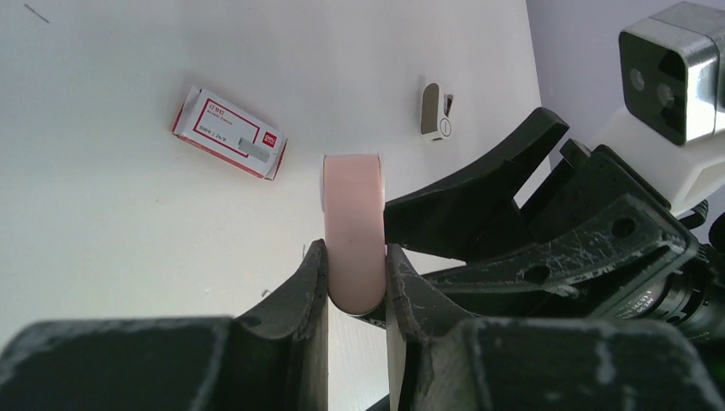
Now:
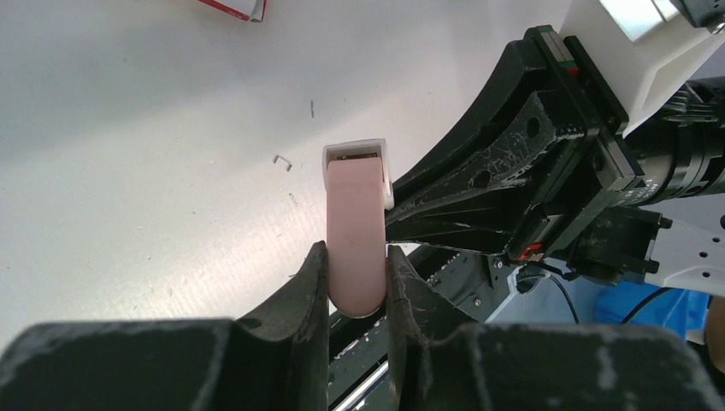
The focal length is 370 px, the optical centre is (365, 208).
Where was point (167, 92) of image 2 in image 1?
[184, 228]
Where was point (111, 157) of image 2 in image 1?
[120, 279]
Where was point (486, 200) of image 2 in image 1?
moved
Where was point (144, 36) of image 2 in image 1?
[177, 184]
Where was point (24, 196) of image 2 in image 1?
[33, 307]
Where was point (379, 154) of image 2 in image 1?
moved
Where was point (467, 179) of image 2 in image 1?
moved
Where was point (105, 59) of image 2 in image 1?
[141, 199]
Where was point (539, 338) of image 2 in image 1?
on the gripper
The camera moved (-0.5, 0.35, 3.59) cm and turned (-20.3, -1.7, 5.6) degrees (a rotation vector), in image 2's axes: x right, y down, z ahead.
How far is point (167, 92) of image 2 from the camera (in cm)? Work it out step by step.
In image 1: (184, 228)
Lens distortion: small
Corrected for the turn = (184, 228) rotated by (20.3, 1.7, -5.6) degrees = (188, 112)
Disparity in x = 188 − 167 = 21 px
Pixels from centre = 188 − 365 = -177 px
Depth = (focal length × move right − pixels from centre × move ahead) / disparity = (370 × (-0.5) − (-177) × 3.59) / 21 = (-185 − (-635.43)) / 21 = 450.43 / 21 = 21.4 cm
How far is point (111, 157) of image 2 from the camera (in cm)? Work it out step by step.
In image 1: (120, 279)
Lens distortion: small
Corrected for the turn = (120, 279) rotated by (20.3, 1.7, -5.6) degrees = (140, 169)
Disparity in x = 140 − 111 = 29 px
Pixels from centre = 140 − 365 = -225 px
Depth = (focal length × move right − pixels from centre × move ahead) / disparity = (370 × (-0.5) − (-225) × 3.59) / 29 = (-185 − (-807.75)) / 29 = 622.75 / 29 = 21.5 cm
